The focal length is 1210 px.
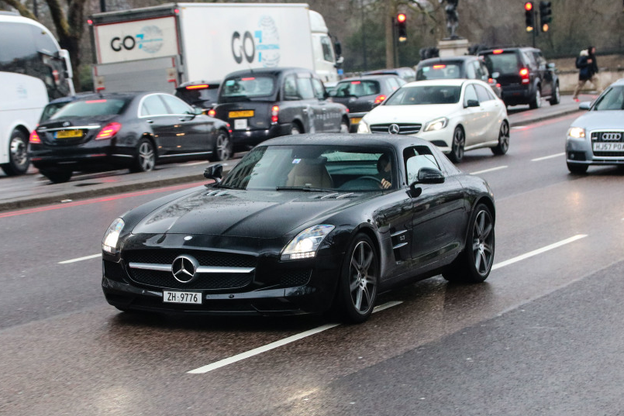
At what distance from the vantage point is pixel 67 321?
8994mm

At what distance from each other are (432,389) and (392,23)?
6167cm

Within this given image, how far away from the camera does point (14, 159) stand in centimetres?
2861

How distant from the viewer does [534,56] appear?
46019mm

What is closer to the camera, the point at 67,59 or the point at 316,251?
the point at 316,251

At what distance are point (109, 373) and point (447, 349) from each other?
2.20 meters

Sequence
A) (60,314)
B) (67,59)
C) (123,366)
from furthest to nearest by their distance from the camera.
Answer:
(67,59), (60,314), (123,366)

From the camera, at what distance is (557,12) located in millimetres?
73883

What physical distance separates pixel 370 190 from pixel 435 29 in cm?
6153

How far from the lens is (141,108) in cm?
2401

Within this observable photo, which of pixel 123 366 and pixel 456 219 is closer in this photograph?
pixel 123 366

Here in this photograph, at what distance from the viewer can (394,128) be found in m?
23.0

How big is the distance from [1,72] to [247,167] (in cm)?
2014

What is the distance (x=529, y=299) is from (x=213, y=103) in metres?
24.3

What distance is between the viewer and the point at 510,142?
30240 millimetres

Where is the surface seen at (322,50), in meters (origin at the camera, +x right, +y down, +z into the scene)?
(0.34, -5.39, 41.68)

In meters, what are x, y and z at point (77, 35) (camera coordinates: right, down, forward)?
(-8.47, -6.25, 43.63)

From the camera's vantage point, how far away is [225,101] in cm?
2777

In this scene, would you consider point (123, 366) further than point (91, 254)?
No

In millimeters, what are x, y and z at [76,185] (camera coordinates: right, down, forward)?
(-4114, -395, 20971)

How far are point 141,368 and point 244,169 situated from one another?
9.64 feet

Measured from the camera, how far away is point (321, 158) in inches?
380

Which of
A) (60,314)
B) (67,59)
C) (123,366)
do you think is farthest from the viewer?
(67,59)
